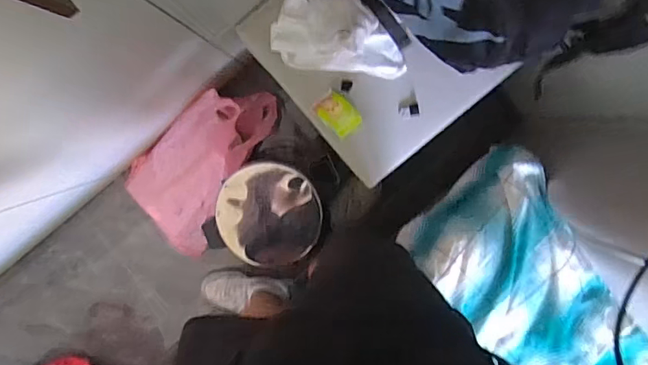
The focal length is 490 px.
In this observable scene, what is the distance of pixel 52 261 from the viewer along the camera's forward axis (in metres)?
1.22

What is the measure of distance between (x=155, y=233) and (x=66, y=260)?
0.745ft

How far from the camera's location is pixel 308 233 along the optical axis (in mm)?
947

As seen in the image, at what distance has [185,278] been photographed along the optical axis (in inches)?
48.76

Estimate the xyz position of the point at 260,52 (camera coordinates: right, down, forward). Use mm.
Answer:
(-106, -215, 799)

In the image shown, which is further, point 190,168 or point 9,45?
point 190,168

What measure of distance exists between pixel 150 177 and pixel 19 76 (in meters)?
0.46

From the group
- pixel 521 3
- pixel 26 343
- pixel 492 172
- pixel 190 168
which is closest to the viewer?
pixel 521 3

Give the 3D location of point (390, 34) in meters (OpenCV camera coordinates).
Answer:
(0.107, -0.238, 0.769)

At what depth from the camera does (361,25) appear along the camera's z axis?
0.72 meters

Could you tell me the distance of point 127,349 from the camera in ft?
4.17

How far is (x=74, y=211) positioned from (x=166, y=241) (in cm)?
23.1

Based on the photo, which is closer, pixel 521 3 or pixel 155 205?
pixel 521 3

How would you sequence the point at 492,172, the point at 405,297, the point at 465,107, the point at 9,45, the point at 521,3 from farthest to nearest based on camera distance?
the point at 492,172
the point at 465,107
the point at 9,45
the point at 405,297
the point at 521,3

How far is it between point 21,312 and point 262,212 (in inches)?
28.33

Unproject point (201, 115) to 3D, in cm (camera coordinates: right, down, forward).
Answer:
(-25.8, -14.3, 102.5)

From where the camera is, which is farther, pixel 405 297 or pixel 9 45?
pixel 9 45

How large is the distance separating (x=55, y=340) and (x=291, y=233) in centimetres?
74.1

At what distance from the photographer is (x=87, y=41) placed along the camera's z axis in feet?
2.36

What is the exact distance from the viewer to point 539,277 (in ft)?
2.61

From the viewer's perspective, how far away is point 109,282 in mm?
1261

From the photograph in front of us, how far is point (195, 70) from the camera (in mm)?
881

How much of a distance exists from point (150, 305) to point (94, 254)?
0.19 metres
